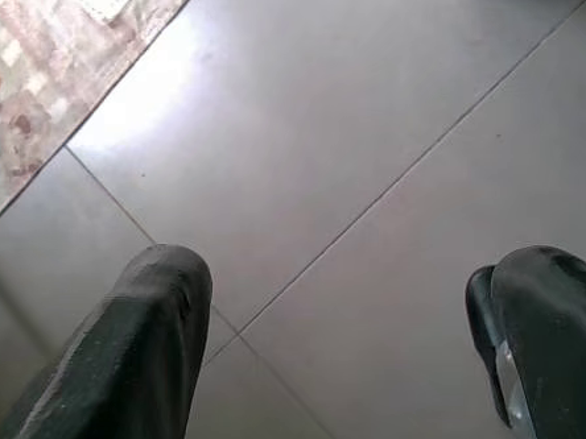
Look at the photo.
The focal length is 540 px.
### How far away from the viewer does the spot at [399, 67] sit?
~635 mm

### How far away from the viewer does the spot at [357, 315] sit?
~663 mm

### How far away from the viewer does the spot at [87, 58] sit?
~727 mm

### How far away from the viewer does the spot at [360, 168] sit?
~652 mm

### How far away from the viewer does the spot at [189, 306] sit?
~86 mm

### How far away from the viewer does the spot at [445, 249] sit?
~632 mm

